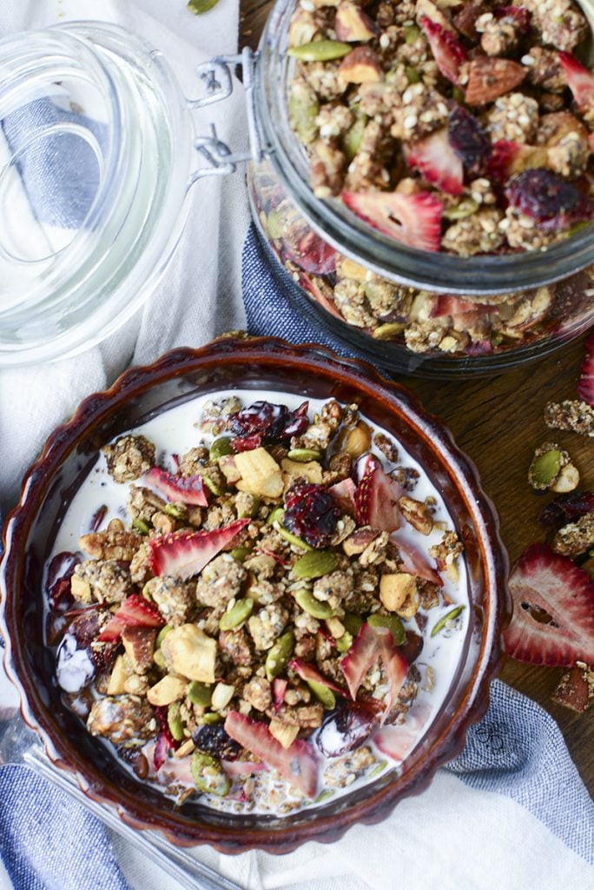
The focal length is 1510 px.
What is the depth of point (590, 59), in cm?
38.6
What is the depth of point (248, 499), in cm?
43.8
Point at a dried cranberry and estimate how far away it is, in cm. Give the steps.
Location: (268, 421)
Edge pixels: (227, 423), (306, 419)
Apparent size = √((306 - 227)² + (423 - 419)²) = 79 px
Real size ≈ 2.4 cm
Distance = focal length · real size / apparent size = 1510 · 2.4 / 79 = 45.9 cm
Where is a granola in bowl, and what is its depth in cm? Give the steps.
Location: (255, 600)
Edge pixels: (77, 493), (437, 710)
Apparent size = √((437 - 77)² + (710 - 493)²) = 420 px
Real size ≈ 12.2 cm
Distance = focal length · real size / apparent size = 1510 · 12.2 / 420 = 43.9 cm
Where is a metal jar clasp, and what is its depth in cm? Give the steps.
Location: (220, 93)
Edge pixels: (221, 175), (230, 56)
Apparent size = √((230 - 221)² + (175 - 56)²) = 119 px
Real size ≈ 3.2 cm
Distance = focal length · real size / apparent size = 1510 · 3.2 / 119 = 40.6 cm
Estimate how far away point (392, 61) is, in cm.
37.9
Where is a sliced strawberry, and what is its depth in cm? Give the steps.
Location: (400, 215)
Edge pixels: (341, 195), (440, 229)
Apparent size = √((440 - 341)² + (229 - 195)²) = 105 px
Real size ≈ 2.5 cm
Distance = focal length · real size / apparent size = 1510 · 2.5 / 105 = 36.0 cm
